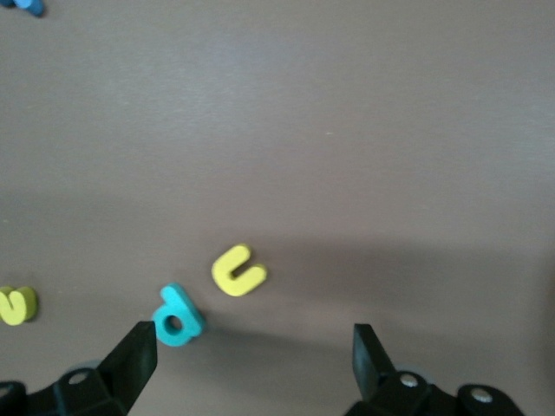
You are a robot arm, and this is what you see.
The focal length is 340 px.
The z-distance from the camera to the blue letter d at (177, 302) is 180 mm.
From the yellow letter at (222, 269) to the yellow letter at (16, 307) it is 119 mm.
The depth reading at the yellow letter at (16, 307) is 186 mm.
